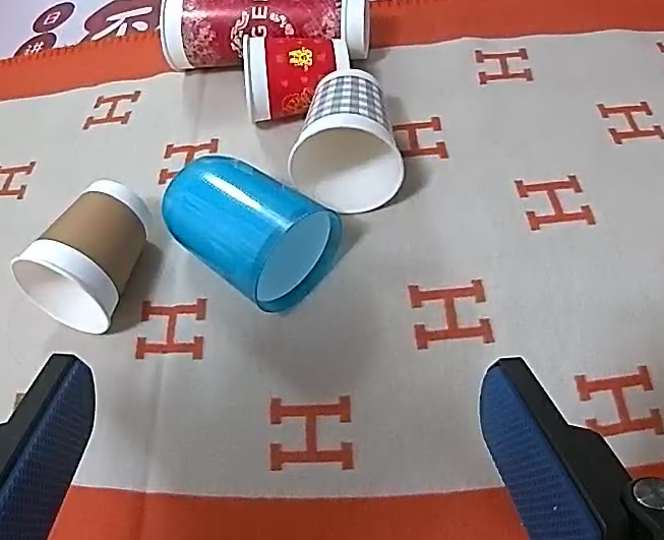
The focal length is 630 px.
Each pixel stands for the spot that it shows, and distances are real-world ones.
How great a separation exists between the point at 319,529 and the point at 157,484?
9.8 cm

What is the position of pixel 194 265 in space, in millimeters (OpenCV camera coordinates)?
(-95, -2, 428)

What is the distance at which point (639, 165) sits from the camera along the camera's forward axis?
0.424 meters

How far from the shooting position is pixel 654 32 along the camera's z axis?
508 millimetres

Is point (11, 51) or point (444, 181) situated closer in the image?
point (444, 181)

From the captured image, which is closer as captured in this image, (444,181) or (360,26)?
(444,181)

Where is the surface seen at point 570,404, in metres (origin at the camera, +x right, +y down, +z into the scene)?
(0.137, 0.078, 0.335)

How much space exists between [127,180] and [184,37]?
0.440 ft

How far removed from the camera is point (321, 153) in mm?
413

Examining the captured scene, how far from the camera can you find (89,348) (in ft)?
1.307

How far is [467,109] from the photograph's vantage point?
47.9 centimetres

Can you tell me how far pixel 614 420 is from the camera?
12.79 inches

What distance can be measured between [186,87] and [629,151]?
38.7 centimetres

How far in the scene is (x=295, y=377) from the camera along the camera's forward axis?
14.57 inches

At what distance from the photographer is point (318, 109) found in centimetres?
41.0

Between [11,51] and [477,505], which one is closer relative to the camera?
[477,505]

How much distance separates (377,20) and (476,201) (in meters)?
0.242

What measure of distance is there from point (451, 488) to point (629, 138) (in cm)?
29.8

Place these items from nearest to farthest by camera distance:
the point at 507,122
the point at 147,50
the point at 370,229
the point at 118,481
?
the point at 118,481 → the point at 370,229 → the point at 507,122 → the point at 147,50

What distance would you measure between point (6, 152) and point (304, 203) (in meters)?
0.344

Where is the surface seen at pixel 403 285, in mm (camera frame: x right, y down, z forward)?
(45, 10, 397)

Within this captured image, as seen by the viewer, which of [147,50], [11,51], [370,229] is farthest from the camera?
[11,51]

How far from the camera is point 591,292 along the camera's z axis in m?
0.373
